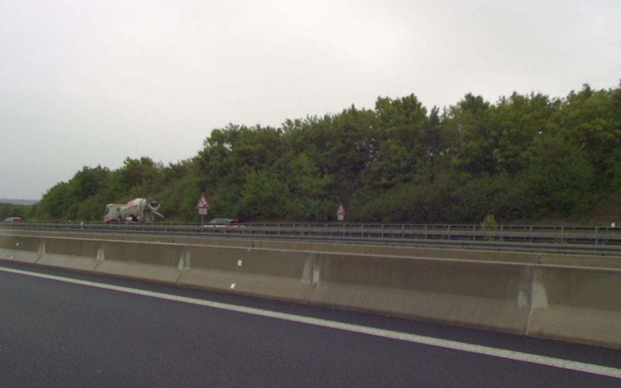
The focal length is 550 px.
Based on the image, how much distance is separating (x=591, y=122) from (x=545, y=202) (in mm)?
7428

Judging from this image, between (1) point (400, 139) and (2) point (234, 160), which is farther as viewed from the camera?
(2) point (234, 160)

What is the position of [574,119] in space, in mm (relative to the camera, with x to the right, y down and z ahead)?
(21314, -5840, 44365)

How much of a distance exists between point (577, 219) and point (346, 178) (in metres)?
24.0

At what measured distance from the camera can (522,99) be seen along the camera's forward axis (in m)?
52.6

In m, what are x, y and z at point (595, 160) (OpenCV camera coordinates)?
(22.33, -2.55, 42.91)

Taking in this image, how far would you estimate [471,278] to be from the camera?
702cm

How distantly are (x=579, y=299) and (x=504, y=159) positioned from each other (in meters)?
42.6

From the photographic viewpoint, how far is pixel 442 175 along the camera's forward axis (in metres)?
49.1

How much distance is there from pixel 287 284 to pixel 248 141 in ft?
215

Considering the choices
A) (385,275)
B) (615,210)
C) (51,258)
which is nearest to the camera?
(385,275)

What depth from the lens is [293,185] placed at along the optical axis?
62.3 m

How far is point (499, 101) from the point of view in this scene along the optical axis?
53.2 m

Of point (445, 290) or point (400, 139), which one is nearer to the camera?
point (445, 290)

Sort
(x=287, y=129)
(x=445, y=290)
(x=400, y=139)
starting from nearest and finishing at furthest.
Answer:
1. (x=445, y=290)
2. (x=400, y=139)
3. (x=287, y=129)

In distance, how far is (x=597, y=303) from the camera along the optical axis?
6.02m

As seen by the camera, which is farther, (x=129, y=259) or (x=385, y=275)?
(x=129, y=259)

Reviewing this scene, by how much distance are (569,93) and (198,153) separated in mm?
49218

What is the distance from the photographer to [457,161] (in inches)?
1975

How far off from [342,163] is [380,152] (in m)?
4.41

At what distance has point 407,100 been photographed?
60.3m

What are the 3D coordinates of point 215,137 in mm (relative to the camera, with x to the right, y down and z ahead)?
(-13531, -7777, 78652)

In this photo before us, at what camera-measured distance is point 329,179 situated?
59.6m
